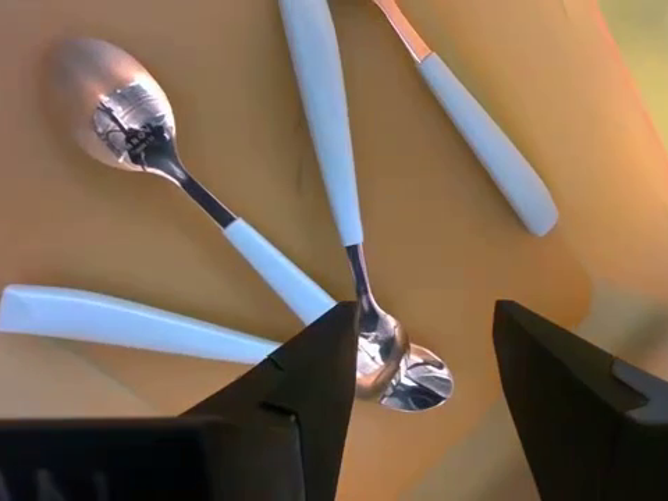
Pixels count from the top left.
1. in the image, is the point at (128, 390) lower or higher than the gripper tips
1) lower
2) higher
1) lower
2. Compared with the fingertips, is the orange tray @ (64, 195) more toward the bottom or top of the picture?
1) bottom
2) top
2) top
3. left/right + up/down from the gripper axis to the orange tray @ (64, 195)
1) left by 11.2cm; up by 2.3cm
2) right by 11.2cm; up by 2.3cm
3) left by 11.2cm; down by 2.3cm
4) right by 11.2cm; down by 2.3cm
1) left by 11.2cm; up by 2.3cm
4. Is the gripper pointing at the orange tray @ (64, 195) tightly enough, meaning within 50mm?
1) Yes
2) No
2) No
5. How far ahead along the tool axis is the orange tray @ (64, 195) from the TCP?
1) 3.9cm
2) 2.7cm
1) 3.9cm
